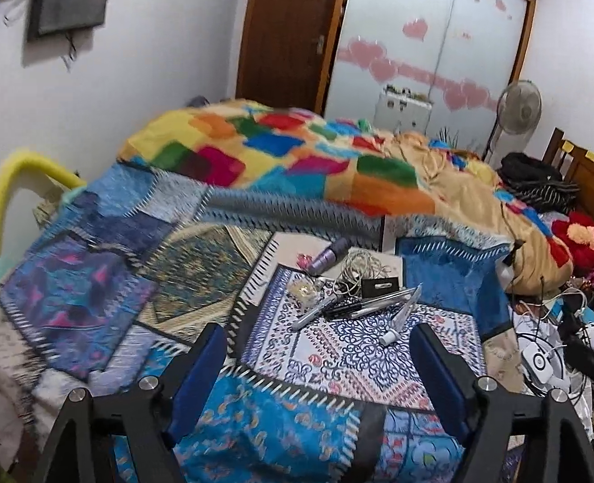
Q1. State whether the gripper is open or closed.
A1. Open

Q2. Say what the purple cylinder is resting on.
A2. The purple cylinder is on the patchwork cover spread over the bed.

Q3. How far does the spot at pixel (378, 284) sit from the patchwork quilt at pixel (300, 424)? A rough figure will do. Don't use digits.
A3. twenty-one centimetres

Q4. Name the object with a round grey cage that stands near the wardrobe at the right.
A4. An electric fan

